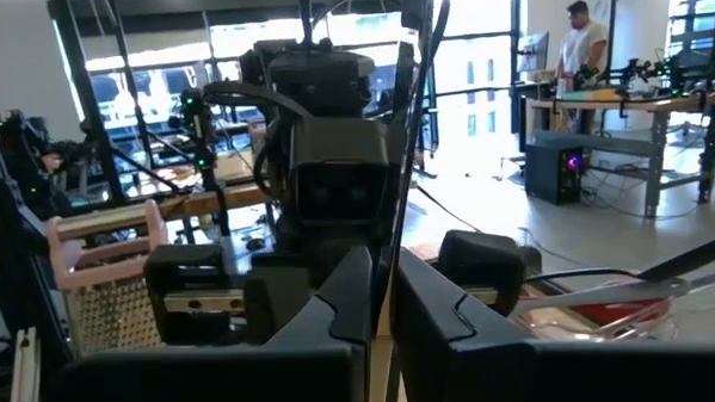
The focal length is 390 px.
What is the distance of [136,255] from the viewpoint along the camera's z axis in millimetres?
435

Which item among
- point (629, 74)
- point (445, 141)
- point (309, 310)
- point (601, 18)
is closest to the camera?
point (309, 310)

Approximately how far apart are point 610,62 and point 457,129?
1590 millimetres

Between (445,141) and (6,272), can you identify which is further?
(445,141)

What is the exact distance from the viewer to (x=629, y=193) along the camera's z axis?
3203mm

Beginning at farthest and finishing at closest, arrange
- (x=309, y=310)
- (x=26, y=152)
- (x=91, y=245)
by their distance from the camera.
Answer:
(x=26, y=152), (x=91, y=245), (x=309, y=310)

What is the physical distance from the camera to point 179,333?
7.73 inches

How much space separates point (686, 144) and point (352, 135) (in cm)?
409.5

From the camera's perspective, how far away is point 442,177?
4.48 meters

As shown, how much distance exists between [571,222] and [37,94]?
4.26 meters

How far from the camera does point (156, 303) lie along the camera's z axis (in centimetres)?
18.4

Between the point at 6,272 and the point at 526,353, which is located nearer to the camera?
the point at 526,353

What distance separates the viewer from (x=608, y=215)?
3052 mm

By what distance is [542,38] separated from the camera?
4004 mm

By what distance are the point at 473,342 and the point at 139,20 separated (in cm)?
432.5

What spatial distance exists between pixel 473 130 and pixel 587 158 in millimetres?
1417

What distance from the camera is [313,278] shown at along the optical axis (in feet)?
0.61

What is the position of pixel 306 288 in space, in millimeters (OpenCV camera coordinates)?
(-23, 40, 177)

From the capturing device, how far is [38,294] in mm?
487

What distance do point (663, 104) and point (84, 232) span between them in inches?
132.39

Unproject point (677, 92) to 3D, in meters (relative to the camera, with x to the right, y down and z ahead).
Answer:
(2.392, -0.811, 2.920)

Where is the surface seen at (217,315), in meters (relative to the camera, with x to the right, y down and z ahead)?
(-0.074, 0.060, 0.203)
